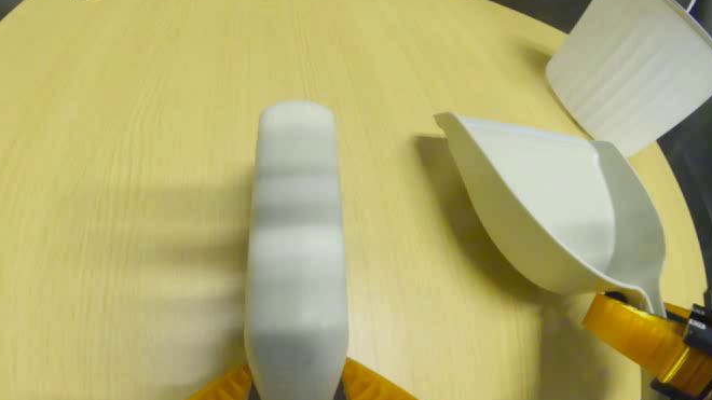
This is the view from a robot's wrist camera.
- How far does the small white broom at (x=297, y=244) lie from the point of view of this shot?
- Around 11.4 cm
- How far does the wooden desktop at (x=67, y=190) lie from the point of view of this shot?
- Around 16.6 cm
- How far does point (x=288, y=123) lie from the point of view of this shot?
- Around 13.4 cm
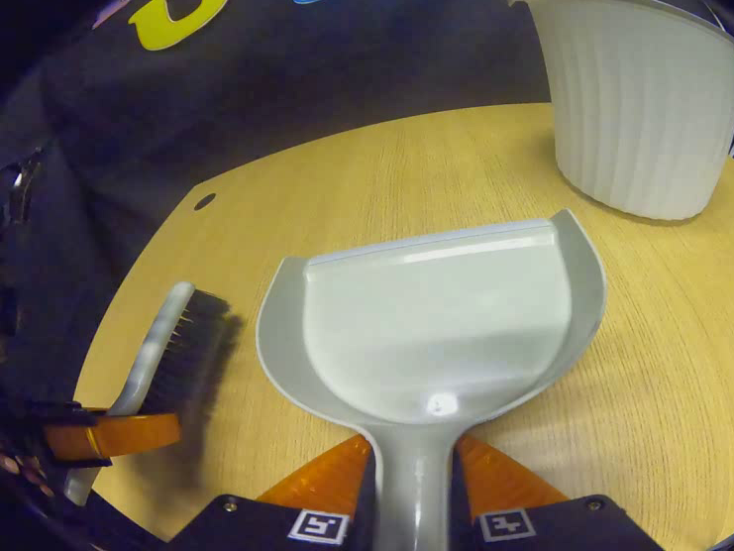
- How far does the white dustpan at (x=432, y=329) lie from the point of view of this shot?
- Around 18.1 cm
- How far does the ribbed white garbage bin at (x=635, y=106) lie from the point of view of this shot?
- Around 13.4 cm
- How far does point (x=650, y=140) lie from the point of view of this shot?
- Around 14.4 cm
